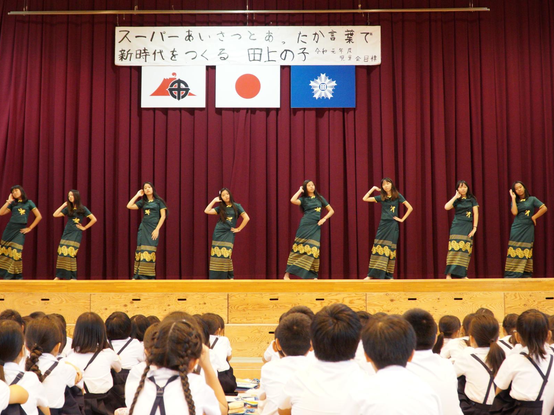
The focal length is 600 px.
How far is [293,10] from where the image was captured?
8749 mm

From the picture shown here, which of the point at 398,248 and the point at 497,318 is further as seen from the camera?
the point at 398,248

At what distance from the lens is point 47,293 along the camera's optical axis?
653 centimetres

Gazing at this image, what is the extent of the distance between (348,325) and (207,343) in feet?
3.88

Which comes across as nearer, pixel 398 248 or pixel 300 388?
pixel 300 388

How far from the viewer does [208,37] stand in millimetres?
8898

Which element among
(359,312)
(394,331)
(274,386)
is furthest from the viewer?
(359,312)

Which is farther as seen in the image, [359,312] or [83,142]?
[83,142]

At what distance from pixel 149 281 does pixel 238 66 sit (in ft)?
12.4

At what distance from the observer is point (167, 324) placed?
2020mm

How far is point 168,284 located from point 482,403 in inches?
156

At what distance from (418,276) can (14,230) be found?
5.61 m

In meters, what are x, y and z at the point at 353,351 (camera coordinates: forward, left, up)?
(2.07, -0.26, -0.50)

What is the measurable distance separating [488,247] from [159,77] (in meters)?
5.50

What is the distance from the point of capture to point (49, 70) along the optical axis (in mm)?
9125

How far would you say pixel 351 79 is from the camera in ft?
29.4

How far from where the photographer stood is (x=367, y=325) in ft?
6.28

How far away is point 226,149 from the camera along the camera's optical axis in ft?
29.7

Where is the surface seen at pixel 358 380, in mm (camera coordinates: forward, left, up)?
(2045, -279, -591)

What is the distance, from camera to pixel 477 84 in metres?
9.09

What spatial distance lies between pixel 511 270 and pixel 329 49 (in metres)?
4.02

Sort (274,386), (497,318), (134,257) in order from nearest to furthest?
(274,386), (497,318), (134,257)

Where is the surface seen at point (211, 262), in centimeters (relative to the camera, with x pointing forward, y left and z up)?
(759, 83, -70)
